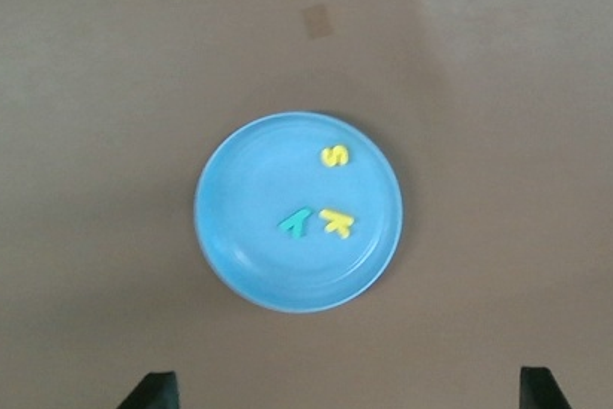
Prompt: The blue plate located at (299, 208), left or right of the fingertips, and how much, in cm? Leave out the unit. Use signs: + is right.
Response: -8

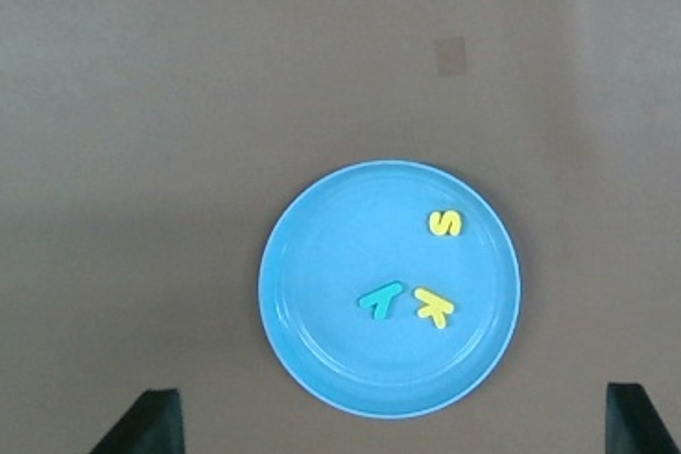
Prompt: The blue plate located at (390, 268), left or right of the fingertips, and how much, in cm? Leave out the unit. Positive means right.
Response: -3

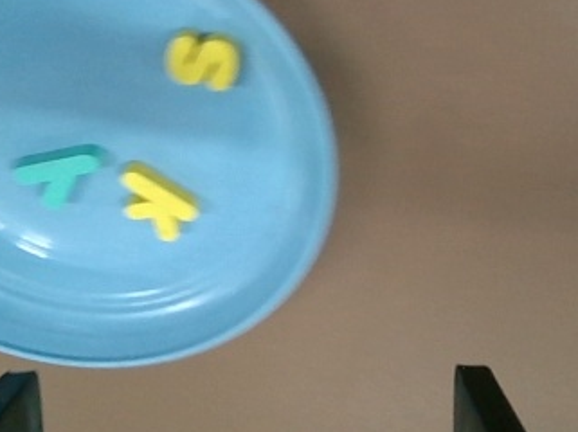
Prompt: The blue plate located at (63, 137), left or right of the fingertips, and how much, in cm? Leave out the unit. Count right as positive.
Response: -8

